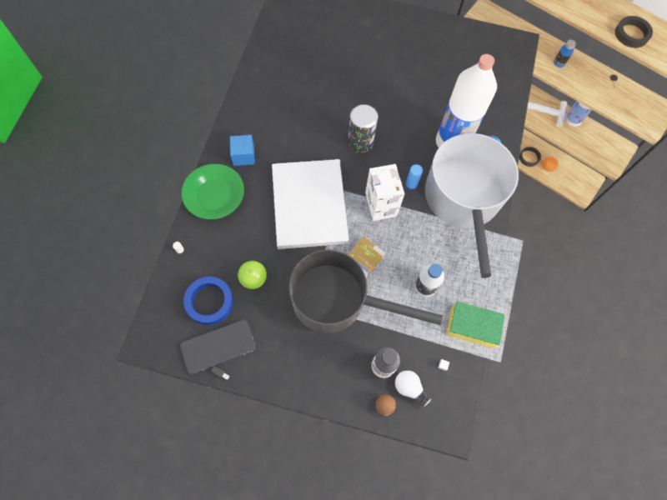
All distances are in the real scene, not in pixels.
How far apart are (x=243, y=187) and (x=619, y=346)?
5.508ft

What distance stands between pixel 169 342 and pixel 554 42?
173.5 centimetres

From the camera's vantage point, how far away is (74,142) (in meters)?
2.418

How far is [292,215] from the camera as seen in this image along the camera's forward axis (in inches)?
51.60

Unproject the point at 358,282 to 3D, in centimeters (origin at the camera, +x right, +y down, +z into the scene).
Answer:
(5.7, 7.5, 126.5)

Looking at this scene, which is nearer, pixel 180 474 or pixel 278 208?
pixel 278 208

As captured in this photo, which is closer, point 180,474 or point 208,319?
point 208,319

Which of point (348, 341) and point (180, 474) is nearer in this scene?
point (348, 341)

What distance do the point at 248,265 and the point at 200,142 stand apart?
4.525ft

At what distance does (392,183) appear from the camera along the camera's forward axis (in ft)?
4.053

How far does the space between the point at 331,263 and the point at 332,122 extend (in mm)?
404

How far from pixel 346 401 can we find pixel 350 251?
34.0 centimetres

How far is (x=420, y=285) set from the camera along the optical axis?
4.010 ft

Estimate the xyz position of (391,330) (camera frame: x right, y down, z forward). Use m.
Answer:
(0.132, 0.184, 1.239)

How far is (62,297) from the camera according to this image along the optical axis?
2.165 meters

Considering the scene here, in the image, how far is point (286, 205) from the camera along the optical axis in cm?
132.0

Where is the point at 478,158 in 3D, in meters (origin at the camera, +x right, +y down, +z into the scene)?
(0.368, -0.232, 1.380)

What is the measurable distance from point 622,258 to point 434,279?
58.98 inches

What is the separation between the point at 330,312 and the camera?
1245 millimetres

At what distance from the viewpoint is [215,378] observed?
46.85 inches

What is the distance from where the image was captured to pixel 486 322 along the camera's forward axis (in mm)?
1210

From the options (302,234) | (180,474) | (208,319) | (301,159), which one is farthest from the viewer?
(180,474)

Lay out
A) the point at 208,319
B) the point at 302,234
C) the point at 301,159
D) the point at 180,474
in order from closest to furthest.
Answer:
the point at 208,319, the point at 302,234, the point at 301,159, the point at 180,474
